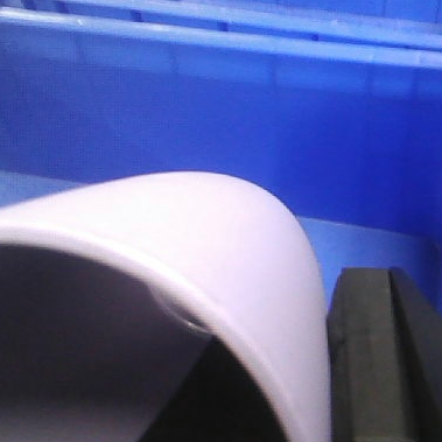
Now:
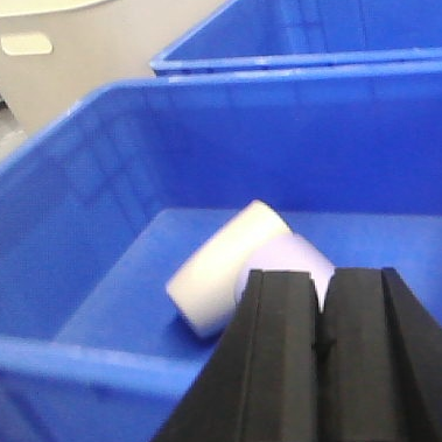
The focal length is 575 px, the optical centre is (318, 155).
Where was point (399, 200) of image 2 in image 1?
[293, 198]
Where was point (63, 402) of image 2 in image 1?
out of view
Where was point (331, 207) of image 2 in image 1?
hidden
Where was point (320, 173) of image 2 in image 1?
[199, 156]
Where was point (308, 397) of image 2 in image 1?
on the gripper
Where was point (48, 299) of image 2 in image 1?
out of view
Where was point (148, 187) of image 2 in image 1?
out of view
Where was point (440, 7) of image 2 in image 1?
out of view
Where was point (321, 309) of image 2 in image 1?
on the gripper
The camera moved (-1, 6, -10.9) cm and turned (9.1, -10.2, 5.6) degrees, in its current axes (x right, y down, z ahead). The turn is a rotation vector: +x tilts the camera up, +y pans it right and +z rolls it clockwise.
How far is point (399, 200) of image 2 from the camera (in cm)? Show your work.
Same point in image 1: (293, 198)
Lens distortion: small
Without the rotation = (293, 198) rotated by (-9.1, 10.2, -5.6) degrees = (406, 290)
Disparity in y = 290 - 200 = 90 px
Pixels from centre = 290 - 155 = 135 px
Depth = (focal length * move down - pixels from centre * move ahead) / disparity = (575 * 6 - 135 * (-10.9)) / 90 = (3450 - (-1471.5)) / 90 = 4921.5 / 90 = 54.7 cm
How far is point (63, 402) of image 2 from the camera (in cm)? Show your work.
Same point in image 1: out of view, so can't triangulate
Depth: about 29.7 cm
